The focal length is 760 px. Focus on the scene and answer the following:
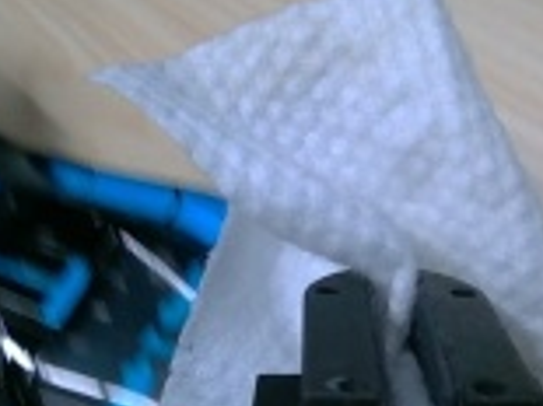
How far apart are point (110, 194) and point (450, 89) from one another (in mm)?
79

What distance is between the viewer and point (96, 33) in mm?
230

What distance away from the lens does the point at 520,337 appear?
0.097m

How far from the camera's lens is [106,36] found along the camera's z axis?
22.7cm

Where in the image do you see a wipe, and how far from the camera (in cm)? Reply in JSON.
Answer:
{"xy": [394, 187], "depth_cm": 10.8}

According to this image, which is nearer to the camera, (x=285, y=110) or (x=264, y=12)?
(x=285, y=110)

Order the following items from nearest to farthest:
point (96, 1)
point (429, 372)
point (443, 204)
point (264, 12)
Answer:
point (429, 372) < point (443, 204) < point (264, 12) < point (96, 1)

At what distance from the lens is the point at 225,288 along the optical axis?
0.108 meters

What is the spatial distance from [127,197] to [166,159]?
0.036 meters

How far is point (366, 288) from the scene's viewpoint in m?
0.094

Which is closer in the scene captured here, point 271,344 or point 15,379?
point 271,344

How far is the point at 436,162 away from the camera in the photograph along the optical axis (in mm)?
107

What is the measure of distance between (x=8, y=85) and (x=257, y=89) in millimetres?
136

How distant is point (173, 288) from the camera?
14.4 centimetres

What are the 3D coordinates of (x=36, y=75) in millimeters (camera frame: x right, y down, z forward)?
(-67, -36, 228)

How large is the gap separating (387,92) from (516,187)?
0.023 m

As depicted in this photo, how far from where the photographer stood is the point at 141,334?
0.462 ft

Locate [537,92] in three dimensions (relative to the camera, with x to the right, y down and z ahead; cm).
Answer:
(5.8, -2.4, 16.4)
